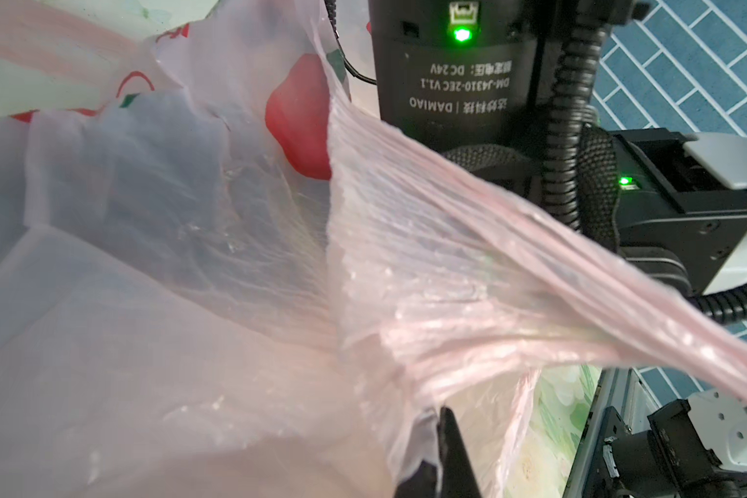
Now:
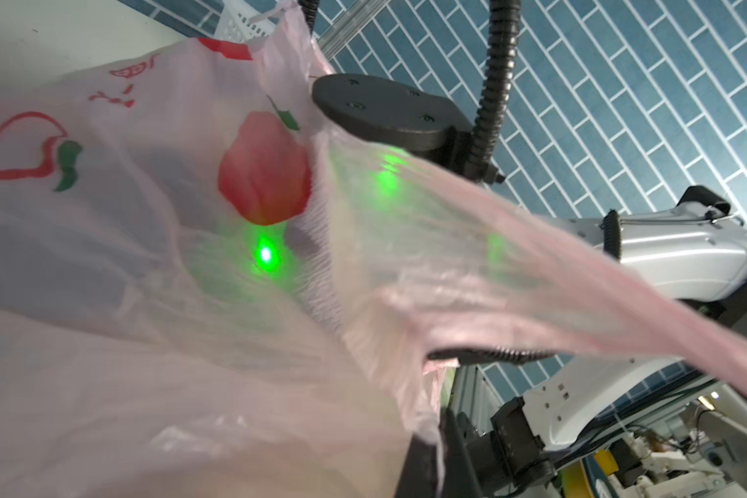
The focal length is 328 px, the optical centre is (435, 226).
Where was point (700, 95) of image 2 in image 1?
out of view
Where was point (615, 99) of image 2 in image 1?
out of view
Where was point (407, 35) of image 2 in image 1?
hidden
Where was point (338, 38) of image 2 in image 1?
hidden
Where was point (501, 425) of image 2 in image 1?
[662, 427]
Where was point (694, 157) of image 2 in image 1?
out of view
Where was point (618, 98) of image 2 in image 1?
out of view
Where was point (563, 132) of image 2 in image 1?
out of view
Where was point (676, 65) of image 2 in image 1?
out of view
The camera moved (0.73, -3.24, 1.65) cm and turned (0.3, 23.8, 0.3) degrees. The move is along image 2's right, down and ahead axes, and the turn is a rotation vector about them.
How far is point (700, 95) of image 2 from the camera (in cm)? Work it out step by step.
Same point in image 1: out of view, so can't triangulate
Depth ≈ 62.4 cm
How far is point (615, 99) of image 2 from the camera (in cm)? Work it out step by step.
Same point in image 1: out of view, so can't triangulate
Depth ≈ 65.3 cm
